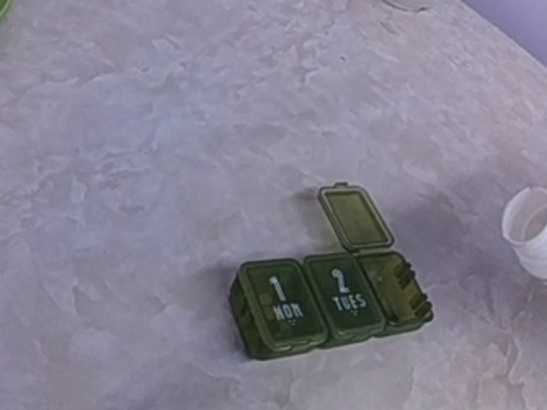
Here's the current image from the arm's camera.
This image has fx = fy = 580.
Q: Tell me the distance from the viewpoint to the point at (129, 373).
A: I'd say 21.4 centimeters.
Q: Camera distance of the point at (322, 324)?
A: About 22.6 centimeters.
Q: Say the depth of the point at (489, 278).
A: 31.1 centimeters, roughly.
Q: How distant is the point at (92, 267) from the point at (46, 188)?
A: Looks like 5.0 centimeters.
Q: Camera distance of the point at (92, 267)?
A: Looks like 24.1 centimeters.
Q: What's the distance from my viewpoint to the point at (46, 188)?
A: Approximately 26.1 centimeters.
